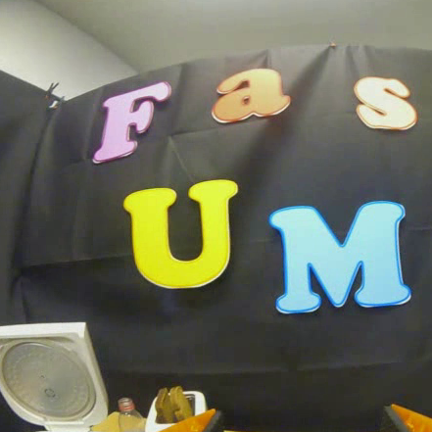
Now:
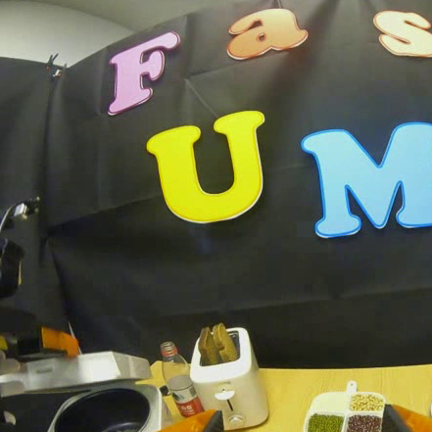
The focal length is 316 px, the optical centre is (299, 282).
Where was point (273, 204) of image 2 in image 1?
[239, 275]
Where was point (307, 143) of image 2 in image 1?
[275, 218]
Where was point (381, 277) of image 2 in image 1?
[336, 351]
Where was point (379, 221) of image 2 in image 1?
[338, 300]
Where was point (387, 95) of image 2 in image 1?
[357, 171]
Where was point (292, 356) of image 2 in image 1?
[246, 422]
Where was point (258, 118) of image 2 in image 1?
[231, 188]
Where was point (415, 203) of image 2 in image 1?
[374, 283]
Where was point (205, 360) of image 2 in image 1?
[160, 419]
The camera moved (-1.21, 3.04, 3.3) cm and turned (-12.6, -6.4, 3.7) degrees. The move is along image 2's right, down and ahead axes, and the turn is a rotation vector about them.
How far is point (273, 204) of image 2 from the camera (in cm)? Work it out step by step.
Match in image 1: (239, 275)
Lens distortion: too large to triangulate
Depth by eye ≈ 76.5 cm
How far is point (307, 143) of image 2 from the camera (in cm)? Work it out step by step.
Match in image 1: (275, 218)
Lens distortion: too large to triangulate
Depth by eye ≈ 71.2 cm
